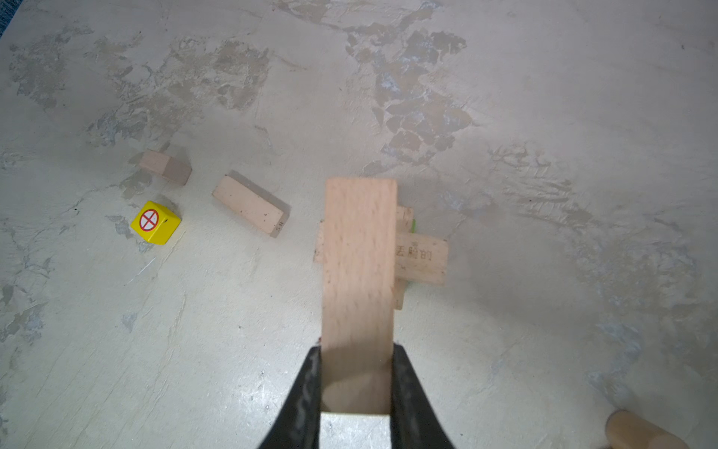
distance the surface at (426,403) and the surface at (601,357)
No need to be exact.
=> 22 cm
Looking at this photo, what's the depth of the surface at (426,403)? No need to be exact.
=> 7 cm
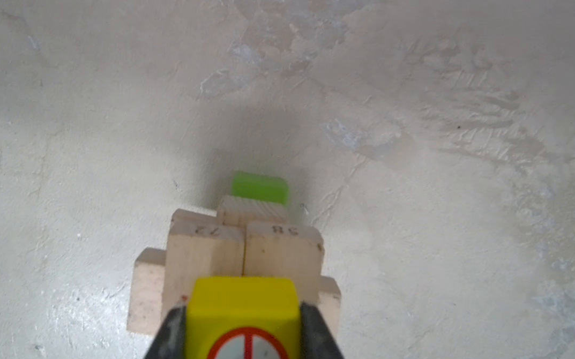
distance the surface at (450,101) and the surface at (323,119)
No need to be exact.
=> 7 cm
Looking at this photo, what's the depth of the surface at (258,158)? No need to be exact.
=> 22 cm
